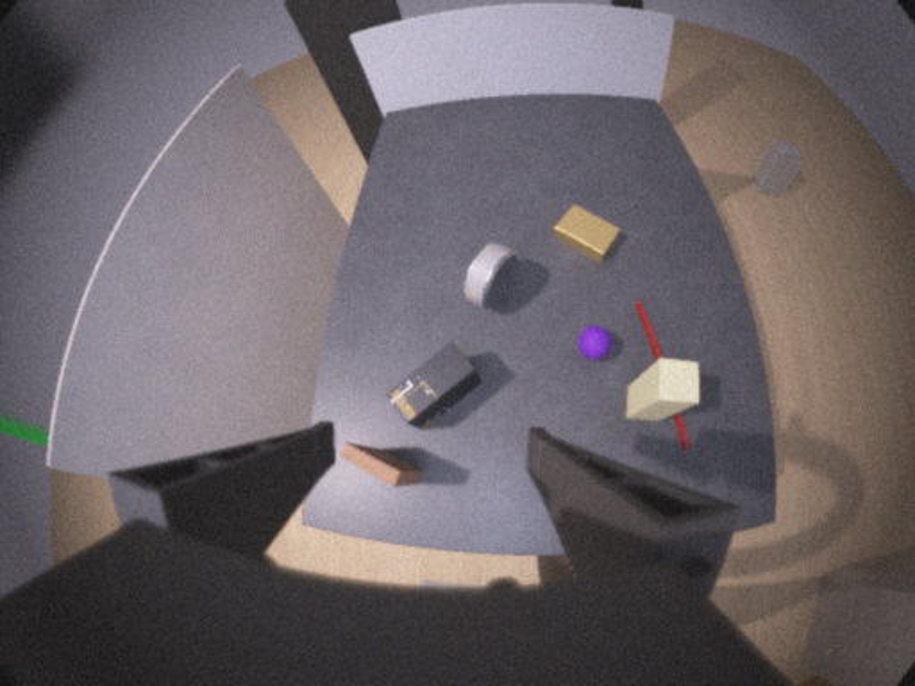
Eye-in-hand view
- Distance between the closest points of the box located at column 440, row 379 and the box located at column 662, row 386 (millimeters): 189
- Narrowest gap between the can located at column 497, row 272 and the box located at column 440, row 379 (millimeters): 64
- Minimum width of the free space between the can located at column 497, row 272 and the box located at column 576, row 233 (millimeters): 89
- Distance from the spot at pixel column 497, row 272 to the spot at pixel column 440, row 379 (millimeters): 144
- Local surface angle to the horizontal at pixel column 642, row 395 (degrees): 90
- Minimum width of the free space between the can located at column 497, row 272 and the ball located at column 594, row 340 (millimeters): 118
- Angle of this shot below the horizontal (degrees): 67
